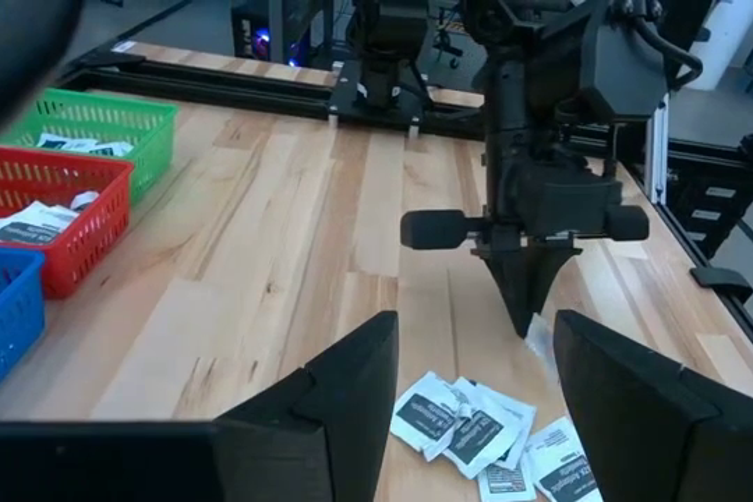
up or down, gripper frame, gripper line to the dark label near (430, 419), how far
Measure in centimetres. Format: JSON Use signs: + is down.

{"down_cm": 14.3}

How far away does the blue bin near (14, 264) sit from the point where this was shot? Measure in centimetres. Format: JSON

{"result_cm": 27.0}

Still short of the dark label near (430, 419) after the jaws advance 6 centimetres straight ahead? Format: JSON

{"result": true}

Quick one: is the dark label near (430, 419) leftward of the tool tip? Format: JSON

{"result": true}

